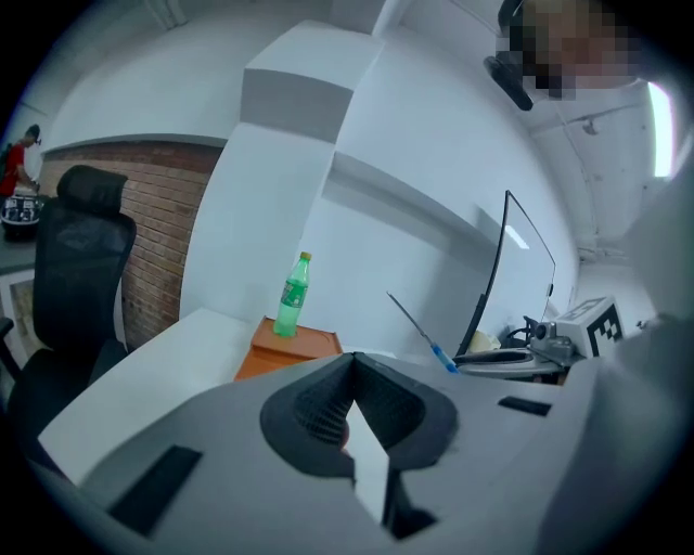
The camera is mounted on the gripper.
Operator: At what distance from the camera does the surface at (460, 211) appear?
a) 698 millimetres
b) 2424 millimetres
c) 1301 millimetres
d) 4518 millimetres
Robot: a
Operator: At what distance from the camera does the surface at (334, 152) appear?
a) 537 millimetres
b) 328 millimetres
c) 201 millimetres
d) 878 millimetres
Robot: a
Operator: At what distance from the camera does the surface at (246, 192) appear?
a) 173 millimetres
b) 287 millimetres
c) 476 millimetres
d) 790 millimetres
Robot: c
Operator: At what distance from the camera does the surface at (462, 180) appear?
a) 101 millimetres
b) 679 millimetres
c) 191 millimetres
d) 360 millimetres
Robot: b
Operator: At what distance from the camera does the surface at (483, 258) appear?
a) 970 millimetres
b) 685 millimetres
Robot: a
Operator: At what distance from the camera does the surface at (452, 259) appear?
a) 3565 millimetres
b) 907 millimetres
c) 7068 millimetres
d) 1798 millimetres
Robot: b
